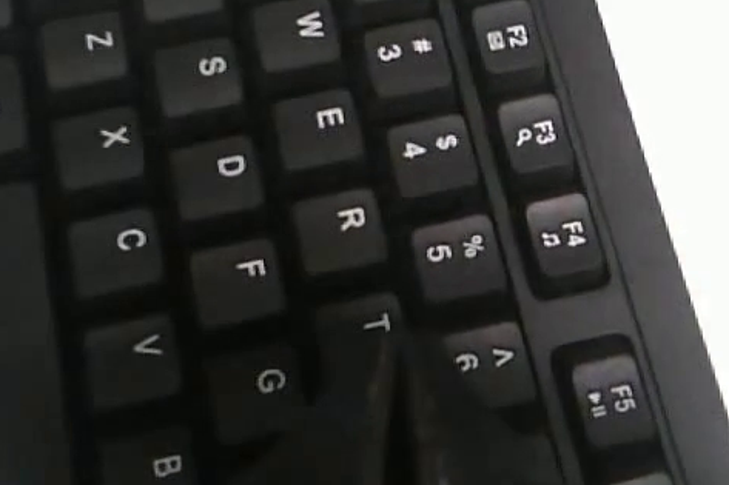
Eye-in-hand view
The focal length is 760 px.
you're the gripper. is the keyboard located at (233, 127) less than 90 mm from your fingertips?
yes
